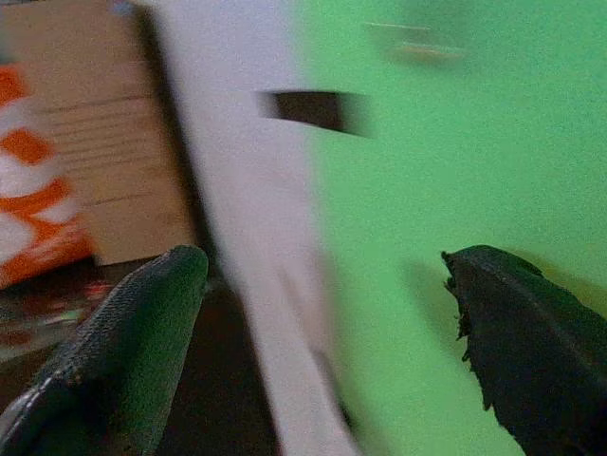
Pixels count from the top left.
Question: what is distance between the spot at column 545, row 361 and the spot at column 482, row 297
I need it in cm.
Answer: 2 centimeters

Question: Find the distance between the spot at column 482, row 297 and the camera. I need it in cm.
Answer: 9 centimeters

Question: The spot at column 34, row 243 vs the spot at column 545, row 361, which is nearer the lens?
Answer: The spot at column 545, row 361

